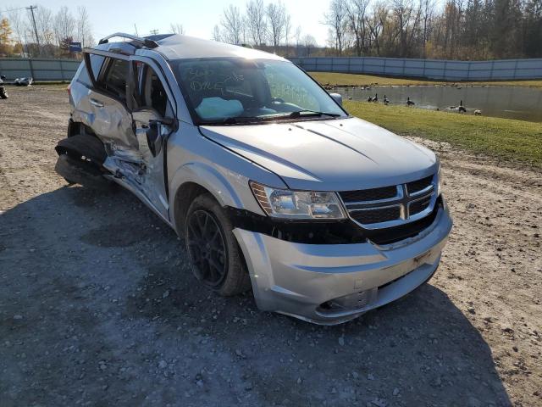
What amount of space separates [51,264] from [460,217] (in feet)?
14.7

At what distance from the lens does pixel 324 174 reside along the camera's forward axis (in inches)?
102

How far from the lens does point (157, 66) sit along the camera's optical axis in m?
3.81

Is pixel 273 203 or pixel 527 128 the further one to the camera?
pixel 527 128

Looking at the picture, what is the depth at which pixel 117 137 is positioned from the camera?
15.8 ft

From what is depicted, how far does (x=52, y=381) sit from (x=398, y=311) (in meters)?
2.40

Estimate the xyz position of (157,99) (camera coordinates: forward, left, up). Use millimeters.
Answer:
(3824, 1045, 959)

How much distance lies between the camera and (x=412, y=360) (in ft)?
8.84

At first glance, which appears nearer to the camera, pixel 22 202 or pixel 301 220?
pixel 301 220

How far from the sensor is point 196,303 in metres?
3.26

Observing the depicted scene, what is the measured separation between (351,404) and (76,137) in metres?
4.77

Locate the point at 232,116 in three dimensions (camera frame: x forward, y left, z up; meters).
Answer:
(3.50, 0.33, 0.73)

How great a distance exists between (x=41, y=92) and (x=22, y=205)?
793 inches

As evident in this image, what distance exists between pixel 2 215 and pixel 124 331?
3.06 m

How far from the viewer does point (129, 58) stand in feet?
13.9

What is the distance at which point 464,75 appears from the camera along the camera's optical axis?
175 ft

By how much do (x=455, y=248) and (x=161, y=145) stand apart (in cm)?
305

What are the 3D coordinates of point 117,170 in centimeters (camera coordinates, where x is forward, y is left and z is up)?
(486, 180, 38)

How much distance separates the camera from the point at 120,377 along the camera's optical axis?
2512 millimetres

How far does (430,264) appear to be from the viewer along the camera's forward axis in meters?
3.09

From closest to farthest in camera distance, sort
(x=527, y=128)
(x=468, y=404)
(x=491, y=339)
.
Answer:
(x=468, y=404)
(x=491, y=339)
(x=527, y=128)

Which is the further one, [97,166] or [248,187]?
[97,166]

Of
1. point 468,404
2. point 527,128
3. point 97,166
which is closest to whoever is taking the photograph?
point 468,404
